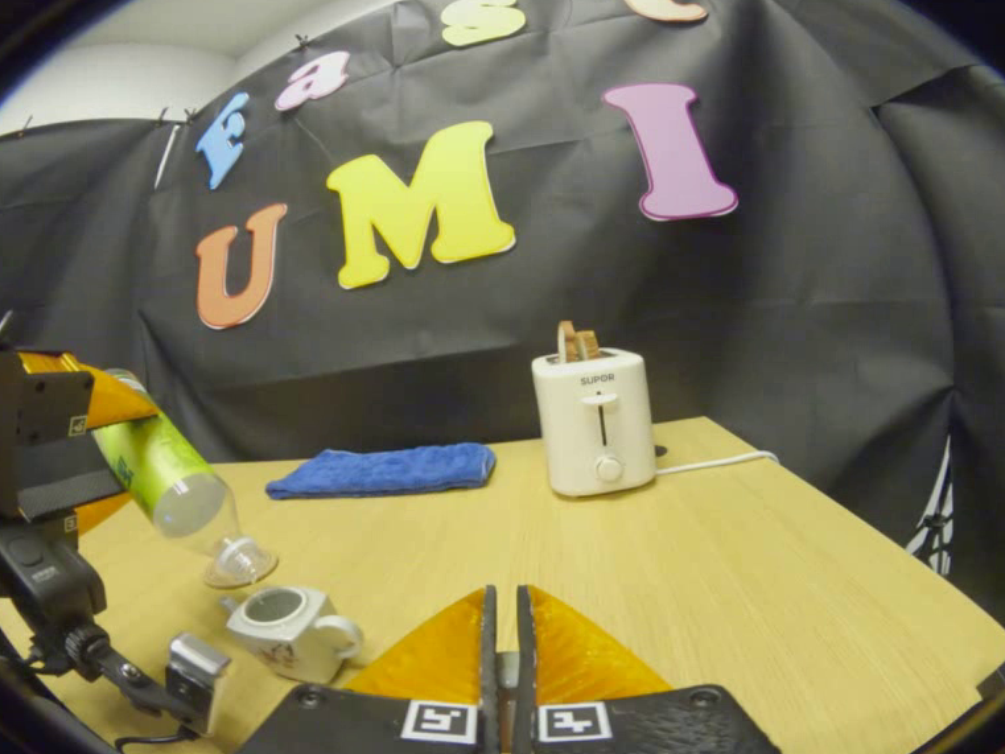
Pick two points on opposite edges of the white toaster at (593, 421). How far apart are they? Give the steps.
Actual size ≈ 12.2 cm
Edges: (540, 429), (650, 413)
Apparent size = √((650 - 540)² + (429 - 413)²) = 111 px
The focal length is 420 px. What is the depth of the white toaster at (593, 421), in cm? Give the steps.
Distance = focal length · actual size / apparent size = 420 · 12.2 / 111 = 46.2 cm
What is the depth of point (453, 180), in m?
0.644
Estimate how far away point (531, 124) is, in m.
0.587
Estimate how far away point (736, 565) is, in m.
0.266
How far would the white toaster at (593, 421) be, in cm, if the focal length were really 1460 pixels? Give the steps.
Distance = focal length · actual size / apparent size = 1460 · 12.2 / 111 = 160.5 cm
